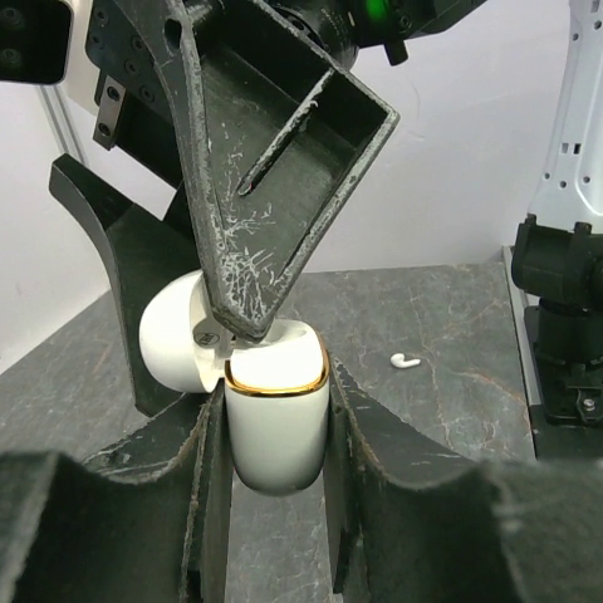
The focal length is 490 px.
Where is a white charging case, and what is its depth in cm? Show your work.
Pixel: (275, 377)
Edges: (173, 282), (323, 458)
Size in pixels = sqrt((323 - 173)^2 + (458 - 282)^2) = 231 px
Physical size ≈ 5.3 cm
Distance from the camera = focal length * physical size / size in pixels = 490 * 5.3 / 231 = 11.2 cm
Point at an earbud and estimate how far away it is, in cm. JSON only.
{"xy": [398, 361], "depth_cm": 54.9}
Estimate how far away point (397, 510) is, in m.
0.05
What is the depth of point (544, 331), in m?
0.47
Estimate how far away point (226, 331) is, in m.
0.12
